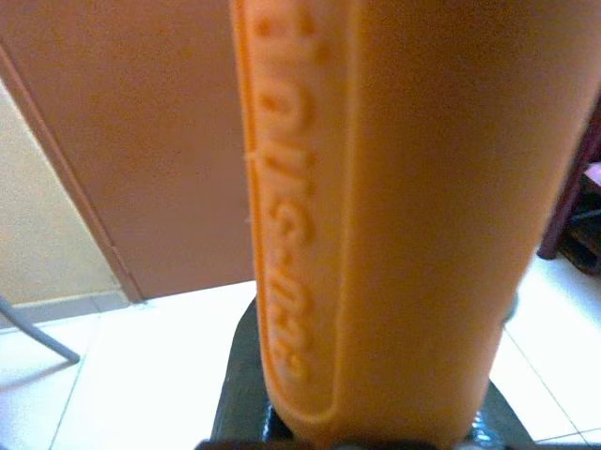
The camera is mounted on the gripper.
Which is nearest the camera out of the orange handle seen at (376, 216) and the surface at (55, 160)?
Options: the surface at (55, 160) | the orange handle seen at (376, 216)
the orange handle seen at (376, 216)
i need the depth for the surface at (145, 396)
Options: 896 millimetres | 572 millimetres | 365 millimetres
896 millimetres
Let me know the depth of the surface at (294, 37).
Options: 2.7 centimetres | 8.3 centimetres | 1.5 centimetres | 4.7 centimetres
4.7 centimetres
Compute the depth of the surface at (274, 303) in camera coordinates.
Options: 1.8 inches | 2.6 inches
2.6 inches
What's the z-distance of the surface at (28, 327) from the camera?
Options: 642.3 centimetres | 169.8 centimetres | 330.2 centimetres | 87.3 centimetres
87.3 centimetres
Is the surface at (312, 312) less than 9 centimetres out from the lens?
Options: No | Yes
Yes
